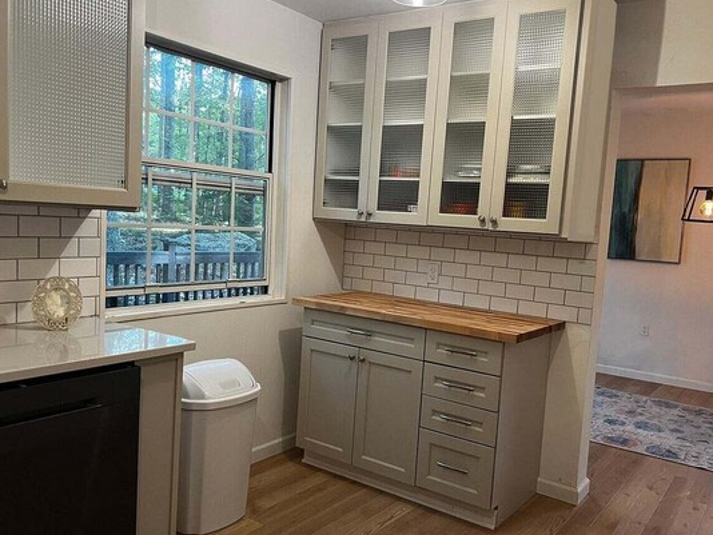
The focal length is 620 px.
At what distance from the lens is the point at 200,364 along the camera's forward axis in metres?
2.70

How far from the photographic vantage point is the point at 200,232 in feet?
10.3

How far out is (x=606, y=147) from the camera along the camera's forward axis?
9.91 feet

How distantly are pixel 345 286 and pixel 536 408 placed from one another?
140 cm

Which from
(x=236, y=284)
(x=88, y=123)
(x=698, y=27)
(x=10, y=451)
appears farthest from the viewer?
(x=236, y=284)

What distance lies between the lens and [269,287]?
351 cm

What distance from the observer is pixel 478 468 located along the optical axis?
2.78 meters

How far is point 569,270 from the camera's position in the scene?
10.1 feet

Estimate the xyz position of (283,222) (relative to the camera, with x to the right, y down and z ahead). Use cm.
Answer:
(-40, -25, 348)

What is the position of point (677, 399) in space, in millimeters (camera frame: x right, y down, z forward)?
(2681, 1104, 5151)

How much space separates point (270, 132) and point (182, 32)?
770 mm

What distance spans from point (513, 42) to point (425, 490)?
7.04ft

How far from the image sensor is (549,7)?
109 inches

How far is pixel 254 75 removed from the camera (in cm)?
332

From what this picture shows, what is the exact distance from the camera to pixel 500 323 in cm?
290

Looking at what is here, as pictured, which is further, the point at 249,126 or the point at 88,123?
the point at 249,126

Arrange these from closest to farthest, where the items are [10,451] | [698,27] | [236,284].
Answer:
1. [10,451]
2. [698,27]
3. [236,284]

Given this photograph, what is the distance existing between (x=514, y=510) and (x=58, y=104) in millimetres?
2594

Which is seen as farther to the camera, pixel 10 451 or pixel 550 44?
pixel 550 44

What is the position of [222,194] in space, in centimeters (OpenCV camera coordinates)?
(-69, -38, 322)

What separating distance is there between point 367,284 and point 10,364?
7.66 feet

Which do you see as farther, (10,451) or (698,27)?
(698,27)

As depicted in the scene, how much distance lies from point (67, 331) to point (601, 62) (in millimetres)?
2491
